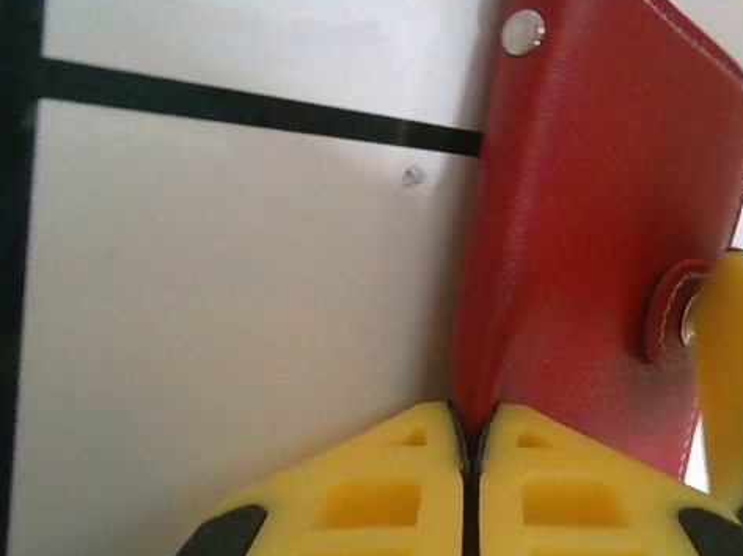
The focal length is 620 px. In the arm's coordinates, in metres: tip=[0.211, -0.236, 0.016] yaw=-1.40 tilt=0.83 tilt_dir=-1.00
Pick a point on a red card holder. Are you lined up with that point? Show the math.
Red card holder: at (607, 193)
Where the gripper would land if lowered straight down: (431, 418)
Error right in the image ≈ 0.024 m
Error up in the image ≈ 0.035 m
Image right, in the arm's axes = (cos(yaw), sin(yaw)) = (cos(-1.40), sin(-1.40)) = (0.170, -0.985)
Image up, in the arm's axes = (-sin(yaw), cos(yaw)) = (0.985, 0.170)
Move = error right × image right + error up × image up = 0.024 × (0.170, -0.985) + 0.035 × (0.985, 0.170) = (0.039, -0.018) m
New position = tip + move = (0.211, -0.236) + (0.039, -0.018) = (0.250, -0.254) m
Length of the move = √(0.039² + (-0.018)²) = 0.043 m
Lined up (within 0.02 m)? 0.043 ≥ 0.02, so no
